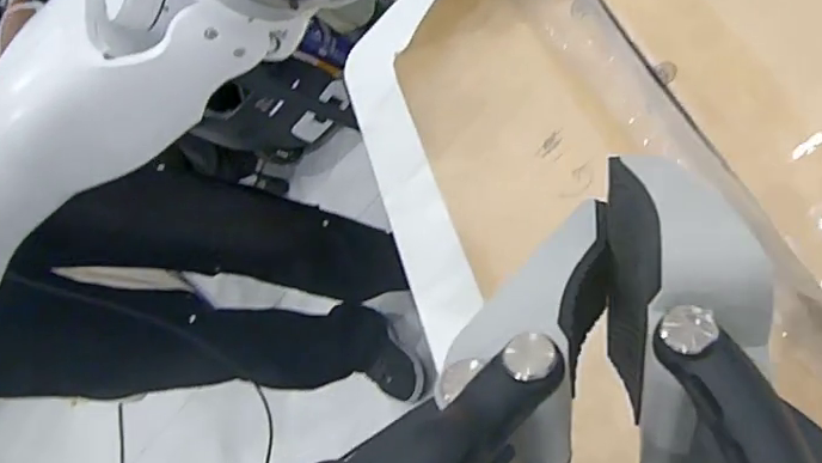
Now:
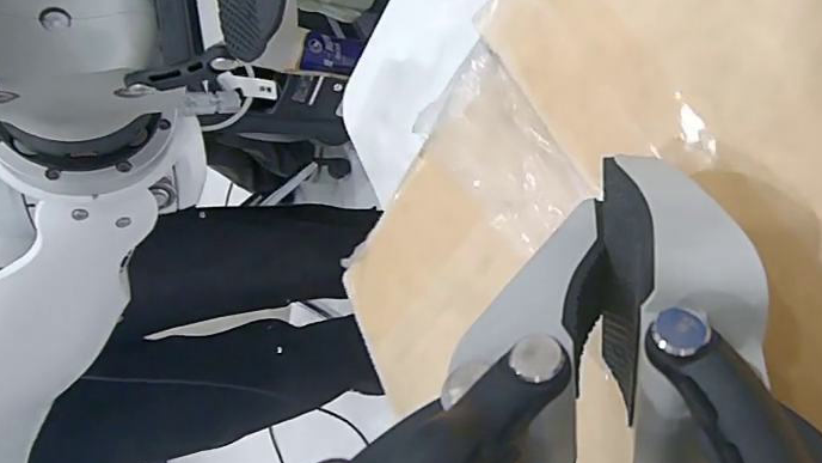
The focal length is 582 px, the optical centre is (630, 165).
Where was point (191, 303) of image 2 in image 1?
[132, 242]
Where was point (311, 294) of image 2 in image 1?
[245, 270]
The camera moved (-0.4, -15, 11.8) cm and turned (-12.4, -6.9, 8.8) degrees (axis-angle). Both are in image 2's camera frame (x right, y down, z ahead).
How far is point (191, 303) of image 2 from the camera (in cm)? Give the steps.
In image 1: (132, 242)
Lens distortion: too large to triangulate
Depth: about 69.9 cm
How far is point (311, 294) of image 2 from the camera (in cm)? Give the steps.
In image 1: (245, 270)
Lens distortion: small
With the camera's turn undone = (245, 270) rotated by (12.4, 6.9, -8.8) degrees = (355, 188)
Disparity in y = 188 - 294 = -106 px
Pixels from centre = 188 - 165 = 23 px
Depth = (focal length * move down - pixels from centre * move ahead) / disparity = (582 * (-15) - 23 * 11.8) / (-106) = (-8730 - 271.4) / (-106) = -9001.4 / (-106) = 84.9 cm
